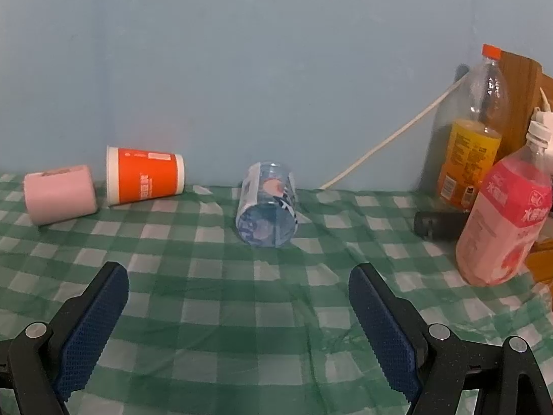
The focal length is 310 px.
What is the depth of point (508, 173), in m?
0.24
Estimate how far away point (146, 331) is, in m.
0.26
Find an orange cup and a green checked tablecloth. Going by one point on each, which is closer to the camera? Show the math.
Orange cup: at (145, 175), depth ≈ 41.4 cm
Green checked tablecloth: at (232, 312), depth ≈ 28.4 cm
Depths: 28.4 < 41.4
Closer: green checked tablecloth
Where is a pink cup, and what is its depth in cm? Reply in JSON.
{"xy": [61, 194], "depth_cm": 36.3}
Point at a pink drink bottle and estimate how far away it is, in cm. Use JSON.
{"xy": [505, 221], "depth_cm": 24.2}
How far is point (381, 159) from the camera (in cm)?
46.8
